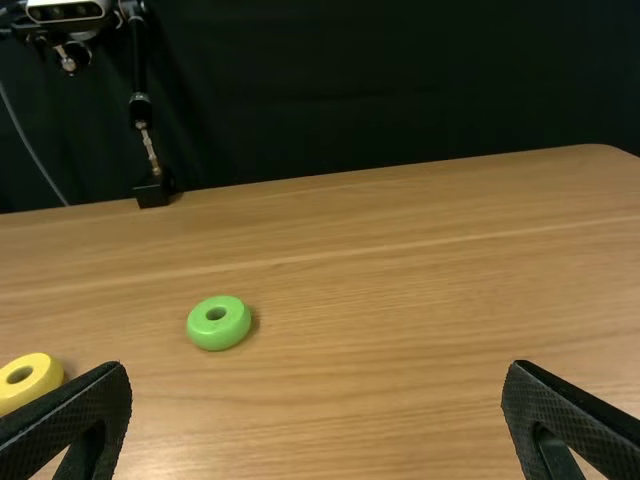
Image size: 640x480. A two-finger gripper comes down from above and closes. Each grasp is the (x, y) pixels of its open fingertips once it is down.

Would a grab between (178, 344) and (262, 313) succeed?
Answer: Yes

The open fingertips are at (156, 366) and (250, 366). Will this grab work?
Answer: No

